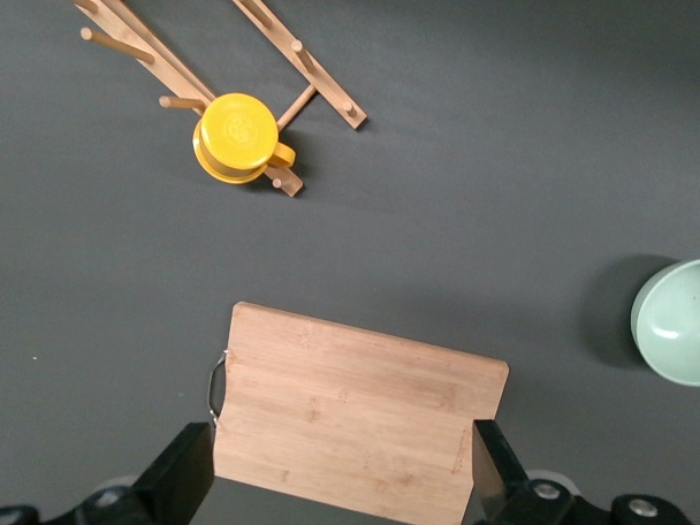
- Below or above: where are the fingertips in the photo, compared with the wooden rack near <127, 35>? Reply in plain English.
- In the photo, the fingertips are below the wooden rack near <127, 35>.
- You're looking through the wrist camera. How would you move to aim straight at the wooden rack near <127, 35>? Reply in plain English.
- 0.221 m left and 0.271 m up to line up with the wooden rack near <127, 35>.
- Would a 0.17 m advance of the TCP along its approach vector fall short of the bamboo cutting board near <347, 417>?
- Yep
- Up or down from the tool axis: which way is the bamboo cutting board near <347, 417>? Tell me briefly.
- Shift down.
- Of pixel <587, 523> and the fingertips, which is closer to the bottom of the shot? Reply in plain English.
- Pixel <587, 523> is closer to the bottom edge than the fingertips.
